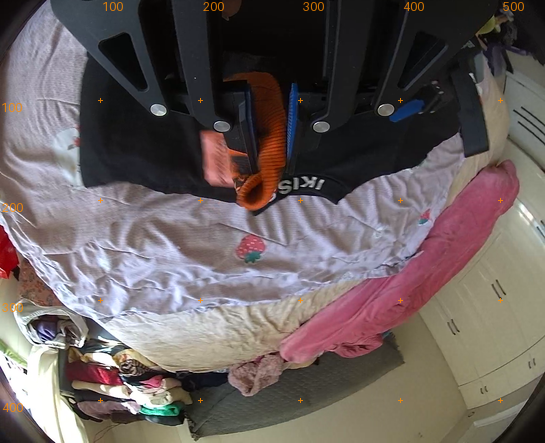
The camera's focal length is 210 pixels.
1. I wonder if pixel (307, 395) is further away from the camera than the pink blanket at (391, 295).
yes
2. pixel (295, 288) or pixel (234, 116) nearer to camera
Pixel (234, 116) is nearer the lens.
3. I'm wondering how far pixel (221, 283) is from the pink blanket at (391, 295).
That's roughly 686 mm.
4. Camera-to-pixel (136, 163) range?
The camera is 202 mm from pixel (136, 163).
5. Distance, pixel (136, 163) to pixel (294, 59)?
Roughly 216 mm in a straight line.
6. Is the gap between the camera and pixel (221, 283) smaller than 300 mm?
no
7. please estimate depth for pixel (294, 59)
Roughly 177 mm from the viewpoint.
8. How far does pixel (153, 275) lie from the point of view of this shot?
Looks like 329 mm.
